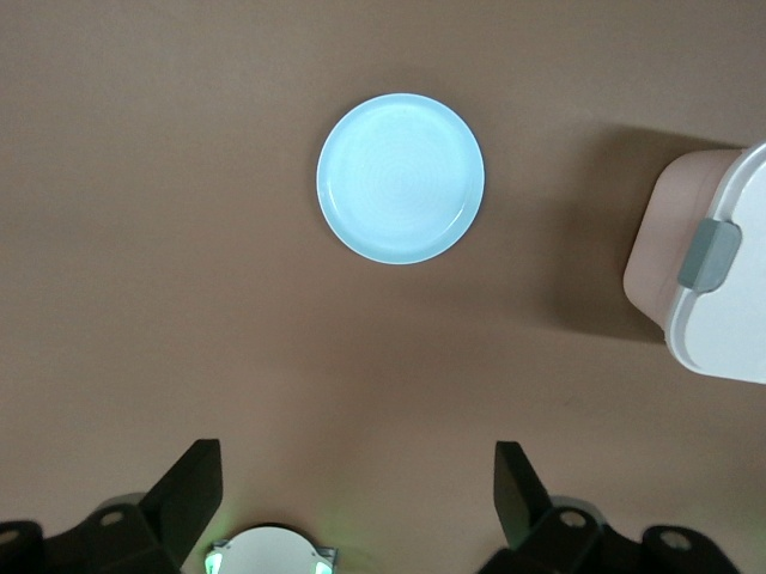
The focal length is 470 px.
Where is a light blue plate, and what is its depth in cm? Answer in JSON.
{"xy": [400, 172], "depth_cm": 52.3}
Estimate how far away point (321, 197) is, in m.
0.52
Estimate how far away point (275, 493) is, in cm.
66.7
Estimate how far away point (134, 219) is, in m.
0.53
